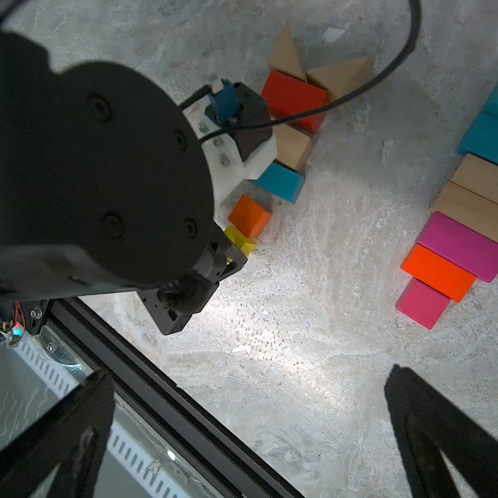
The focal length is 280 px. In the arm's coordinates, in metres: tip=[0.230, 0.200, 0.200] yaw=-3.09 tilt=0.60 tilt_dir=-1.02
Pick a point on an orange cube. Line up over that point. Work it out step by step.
Orange cube: at (250, 216)
Spot straight below the gripper: (307, 312)
Gap right in the image ≈ -0.054 m
Gap up in the image ≈ 0.090 m
Image right, in the arm's axes = (cos(yaw), sin(yaw)) = (cos(-3.09), sin(-3.09)) = (-0.999, -0.052)
Image up, in the arm's axes = (-sin(yaw), cos(yaw)) = (0.052, -0.999)
Move = gap right × image right + gap up × image up = -0.054 × (-0.999, -0.052) + 0.090 × (0.052, -0.999) = (0.059, -0.087) m
New position = tip + move = (0.230, 0.200) + (0.059, -0.087) = (0.289, 0.113) m
Distance to move = √(0.059² + (-0.087)²) = 0.105 m
Lined up to begin with (within 0.02 m)? 0.105 ≥ 0.02, so no
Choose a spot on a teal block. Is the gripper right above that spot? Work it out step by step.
Teal block: at (280, 180)
Spot straight below the gripper: (307, 312)
Gap right in the image ≈ -0.023 m
Gap up in the image ≈ 0.120 m
Image right, in the arm's axes = (cos(yaw), sin(yaw)) = (cos(-3.09), sin(-3.09)) = (-0.999, -0.052)
Image up, in the arm's axes = (-sin(yaw), cos(yaw)) = (0.052, -0.999)
Move = gap right × image right + gap up × image up = -0.023 × (-0.999, -0.052) + 0.120 × (0.052, -0.999) = (0.029, -0.119) m
New position = tip + move = (0.230, 0.200) + (0.029, -0.119) = (0.259, 0.081) m
Distance to move = √(0.029² + (-0.119)²) = 0.122 m
Lined up (within 0.02 m)? 0.122 ≥ 0.02, so no
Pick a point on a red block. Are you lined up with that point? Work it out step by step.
Red block: at (294, 104)
Spot straight below the gripper: (307, 312)
Gap right in the image ≈ -0.008 m
Gap up in the image ≈ 0.186 m
Image right, in the arm's axes = (cos(yaw), sin(yaw)) = (cos(-3.09), sin(-3.09)) = (-0.999, -0.052)
Image up, in the arm's axes = (-sin(yaw), cos(yaw)) = (0.052, -0.999)
Move = gap right × image right + gap up × image up = -0.008 × (-0.999, -0.052) + 0.186 × (0.052, -0.999) = (0.018, -0.185) m
New position = tip + move = (0.230, 0.200) + (0.018, -0.185) = (0.248, 0.015) m
Distance to move = √(0.018² + (-0.185)²) = 0.186 m
Lined up (within 0.02 m)? 0.186 ≥ 0.02, so no
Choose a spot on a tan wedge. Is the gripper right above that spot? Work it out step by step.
Tan wedge: at (286, 54)
Spot straight below the gripper: (307, 312)
Gap right in the image ≈ -0.018 m
Gap up in the image ≈ 0.237 m
Image right, in the arm's axes = (cos(yaw), sin(yaw)) = (cos(-3.09), sin(-3.09)) = (-0.999, -0.052)
Image up, in the arm's axes = (-sin(yaw), cos(yaw)) = (0.052, -0.999)
Move = gap right × image right + gap up × image up = -0.018 × (-0.999, -0.052) + 0.237 × (0.052, -0.999) = (0.030, -0.236) m
New position = tip + move = (0.230, 0.200) + (0.030, -0.236) = (0.260, -0.036) m
Distance to move = √(0.030² + (-0.236)²) = 0.238 m
Lined up (within 0.02 m)? 0.238 ≥ 0.02, so no
